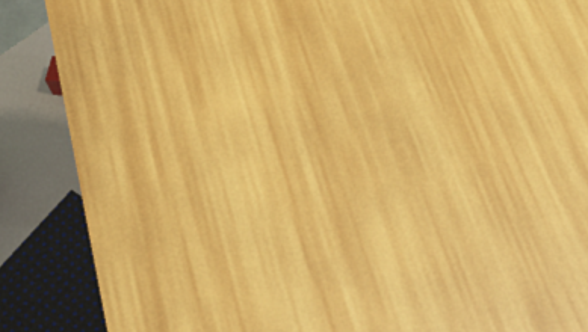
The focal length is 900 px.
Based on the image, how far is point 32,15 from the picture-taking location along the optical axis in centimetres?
240.2

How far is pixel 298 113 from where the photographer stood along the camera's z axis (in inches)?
10.28

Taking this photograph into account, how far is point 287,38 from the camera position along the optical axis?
10.77 inches

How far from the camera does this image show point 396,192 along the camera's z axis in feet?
0.812

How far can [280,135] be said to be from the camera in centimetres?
25.8
